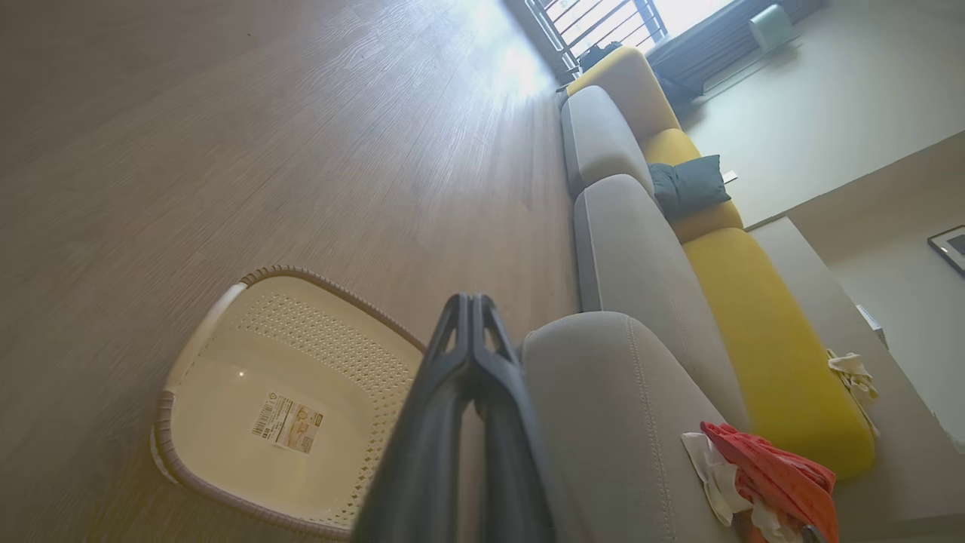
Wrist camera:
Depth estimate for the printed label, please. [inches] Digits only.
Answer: 18.3
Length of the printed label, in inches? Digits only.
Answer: 2.9
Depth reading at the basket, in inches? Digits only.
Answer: 19.4
